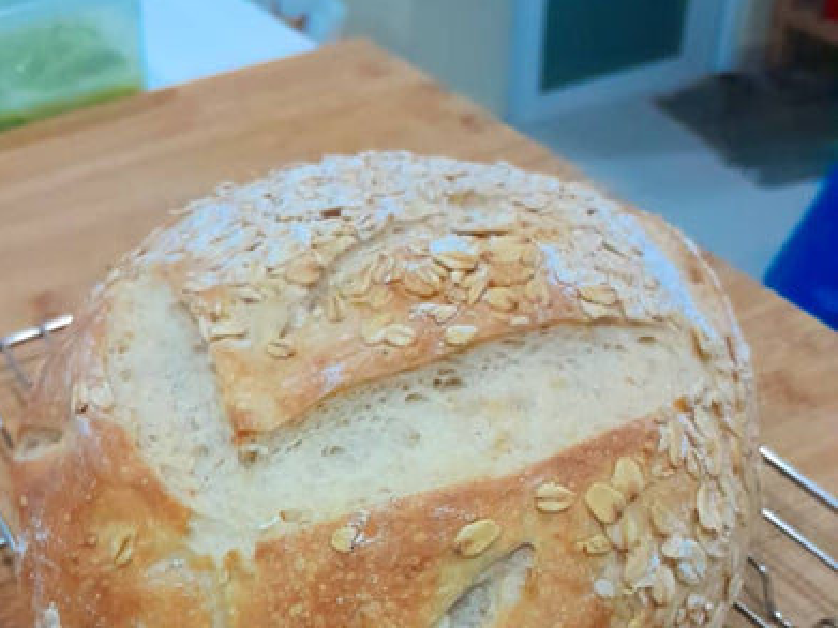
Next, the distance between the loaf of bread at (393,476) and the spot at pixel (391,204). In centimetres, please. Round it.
9 centimetres

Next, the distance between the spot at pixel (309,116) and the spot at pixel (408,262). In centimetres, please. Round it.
25 centimetres

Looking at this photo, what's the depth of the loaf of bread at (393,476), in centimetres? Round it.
51 centimetres

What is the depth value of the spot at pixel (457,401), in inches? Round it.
21 inches

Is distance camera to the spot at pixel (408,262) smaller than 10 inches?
No

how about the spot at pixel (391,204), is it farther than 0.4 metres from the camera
Yes

